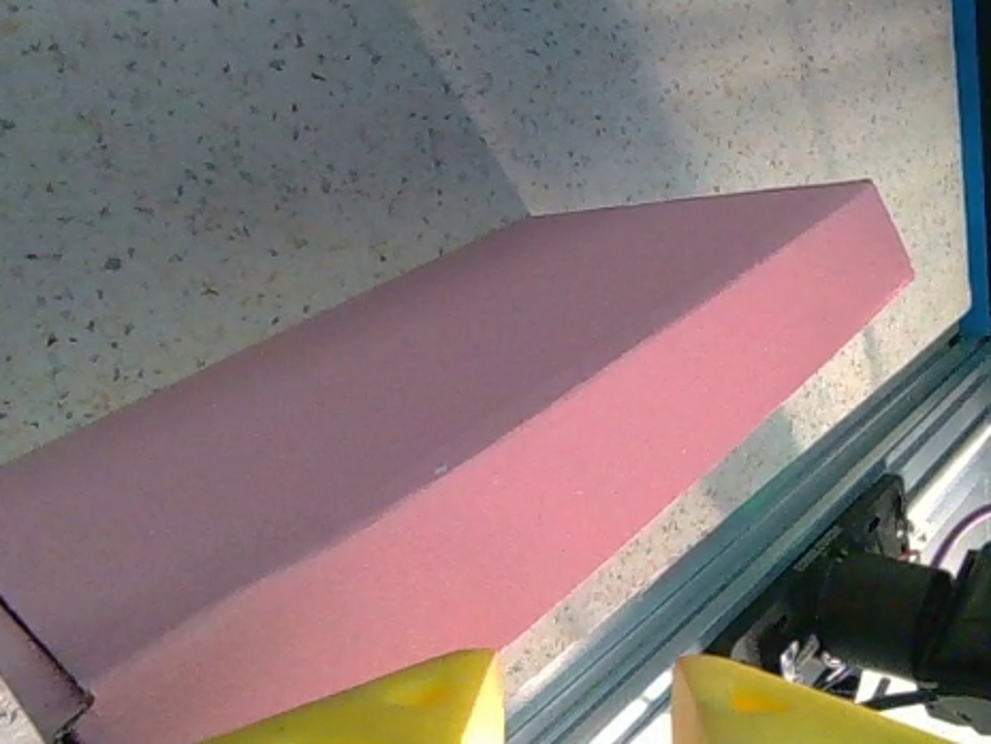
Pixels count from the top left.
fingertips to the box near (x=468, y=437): 4.9 centimeters.
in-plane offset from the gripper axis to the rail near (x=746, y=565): Right 8.2 centimeters, down 20.0 centimeters.
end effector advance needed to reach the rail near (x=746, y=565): 27.4 centimeters.
